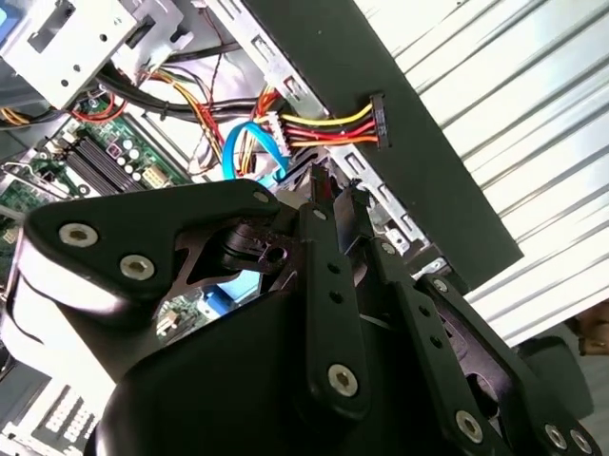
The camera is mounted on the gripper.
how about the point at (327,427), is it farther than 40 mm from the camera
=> yes
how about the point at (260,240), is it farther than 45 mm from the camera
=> yes
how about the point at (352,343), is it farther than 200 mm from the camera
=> no
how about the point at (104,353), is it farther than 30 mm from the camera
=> yes
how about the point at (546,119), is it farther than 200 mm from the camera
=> yes
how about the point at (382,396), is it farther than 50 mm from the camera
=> yes
